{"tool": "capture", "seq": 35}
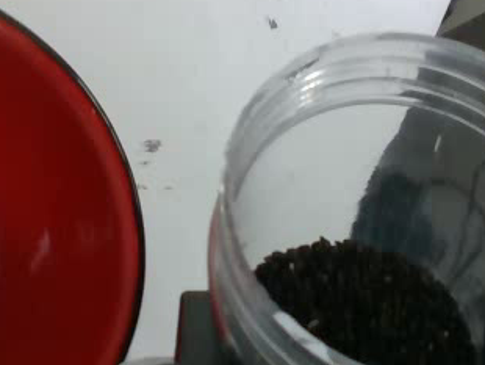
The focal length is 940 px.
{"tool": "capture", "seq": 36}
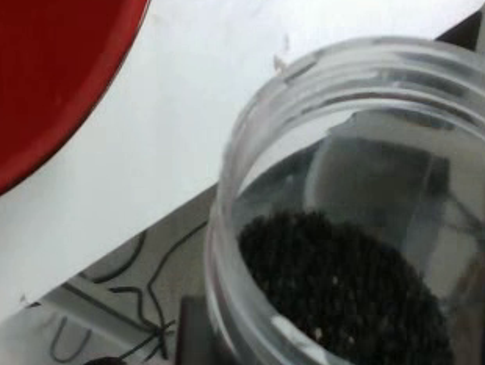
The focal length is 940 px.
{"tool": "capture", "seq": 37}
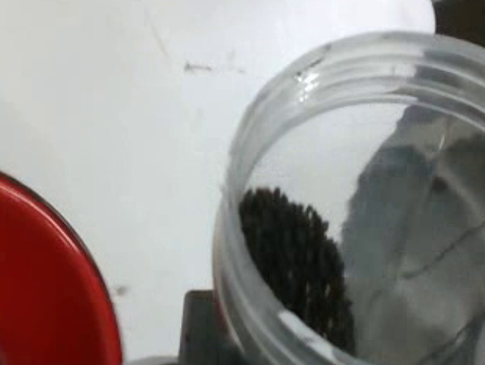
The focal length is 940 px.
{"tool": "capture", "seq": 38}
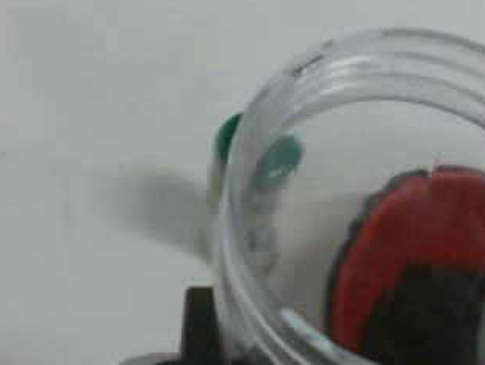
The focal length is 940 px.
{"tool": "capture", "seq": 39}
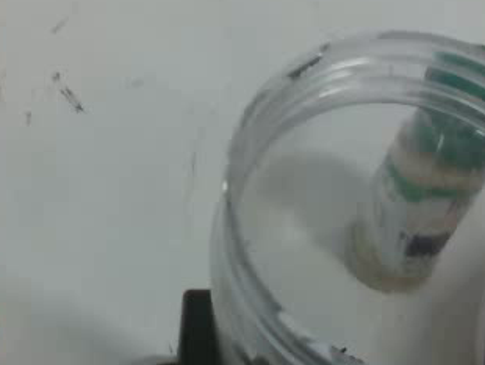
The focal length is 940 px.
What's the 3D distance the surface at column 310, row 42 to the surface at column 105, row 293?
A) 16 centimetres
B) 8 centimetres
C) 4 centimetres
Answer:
A) 16 centimetres
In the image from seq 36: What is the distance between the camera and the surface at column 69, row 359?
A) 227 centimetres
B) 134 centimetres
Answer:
B) 134 centimetres
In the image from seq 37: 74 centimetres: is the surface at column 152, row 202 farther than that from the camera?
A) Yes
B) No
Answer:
B) No
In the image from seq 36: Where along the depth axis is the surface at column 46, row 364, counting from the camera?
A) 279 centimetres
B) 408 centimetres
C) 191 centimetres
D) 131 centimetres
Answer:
D) 131 centimetres
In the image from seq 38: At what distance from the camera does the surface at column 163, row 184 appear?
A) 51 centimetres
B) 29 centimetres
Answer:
A) 51 centimetres
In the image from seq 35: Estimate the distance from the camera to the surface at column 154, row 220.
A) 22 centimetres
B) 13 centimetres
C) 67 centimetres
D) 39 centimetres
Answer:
D) 39 centimetres
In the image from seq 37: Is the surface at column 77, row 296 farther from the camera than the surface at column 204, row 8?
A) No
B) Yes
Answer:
A) No
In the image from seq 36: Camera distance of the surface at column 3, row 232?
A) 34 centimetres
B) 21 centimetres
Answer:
A) 34 centimetres
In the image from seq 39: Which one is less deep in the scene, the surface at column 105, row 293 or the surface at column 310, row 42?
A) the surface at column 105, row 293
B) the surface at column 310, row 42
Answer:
A) the surface at column 105, row 293
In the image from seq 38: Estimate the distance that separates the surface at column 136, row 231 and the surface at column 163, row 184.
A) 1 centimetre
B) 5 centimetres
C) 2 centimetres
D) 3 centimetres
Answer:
D) 3 centimetres
